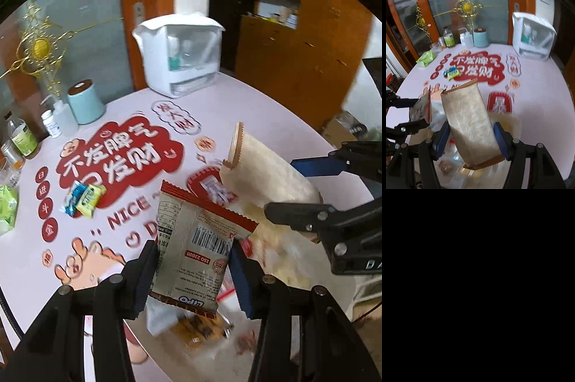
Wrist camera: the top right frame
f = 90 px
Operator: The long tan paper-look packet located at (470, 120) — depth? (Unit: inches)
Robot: 4.3
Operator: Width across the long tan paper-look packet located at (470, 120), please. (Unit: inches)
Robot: 2.1
